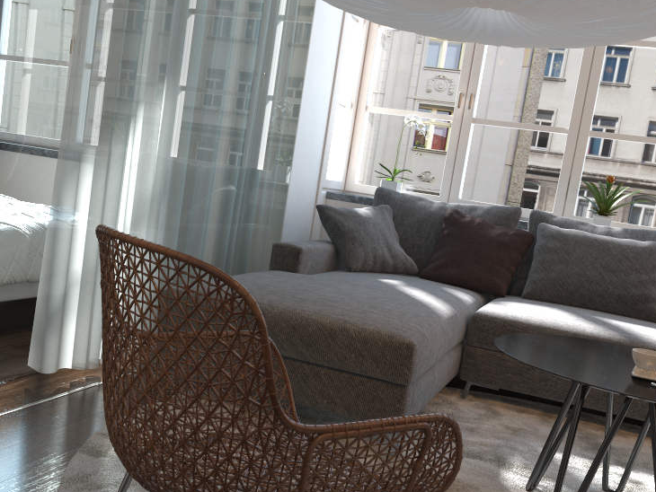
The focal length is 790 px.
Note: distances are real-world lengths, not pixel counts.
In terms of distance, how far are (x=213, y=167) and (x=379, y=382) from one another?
1.37 meters

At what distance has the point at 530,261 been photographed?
4.20m

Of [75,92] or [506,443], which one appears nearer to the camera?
[75,92]

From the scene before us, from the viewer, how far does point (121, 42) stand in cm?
273

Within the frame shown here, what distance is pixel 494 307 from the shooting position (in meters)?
3.61

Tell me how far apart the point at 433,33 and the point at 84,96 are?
125 cm

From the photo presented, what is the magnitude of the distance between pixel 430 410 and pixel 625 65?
58.6 meters

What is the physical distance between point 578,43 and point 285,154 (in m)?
1.85

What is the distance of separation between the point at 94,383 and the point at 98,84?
1.08m

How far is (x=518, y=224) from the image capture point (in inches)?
171

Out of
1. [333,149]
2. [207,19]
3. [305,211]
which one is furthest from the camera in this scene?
[333,149]

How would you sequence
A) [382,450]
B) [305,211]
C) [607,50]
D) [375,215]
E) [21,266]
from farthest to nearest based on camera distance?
[607,50]
[305,211]
[375,215]
[21,266]
[382,450]

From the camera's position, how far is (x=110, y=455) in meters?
2.22

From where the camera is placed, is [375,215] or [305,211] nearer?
[375,215]

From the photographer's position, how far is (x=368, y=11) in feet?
9.04

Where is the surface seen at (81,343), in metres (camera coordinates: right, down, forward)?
(-0.88, 0.35, 2.78)

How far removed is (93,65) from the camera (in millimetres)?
2608

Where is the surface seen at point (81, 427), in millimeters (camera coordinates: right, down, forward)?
(-773, 570, 2439)

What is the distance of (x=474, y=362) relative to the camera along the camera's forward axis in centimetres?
348

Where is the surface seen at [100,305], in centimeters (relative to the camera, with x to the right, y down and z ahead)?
(-83, 22, 286)

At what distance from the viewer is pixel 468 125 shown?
4.98 meters

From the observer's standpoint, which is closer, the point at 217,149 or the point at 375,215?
the point at 217,149

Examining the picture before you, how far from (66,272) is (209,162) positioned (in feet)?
3.31
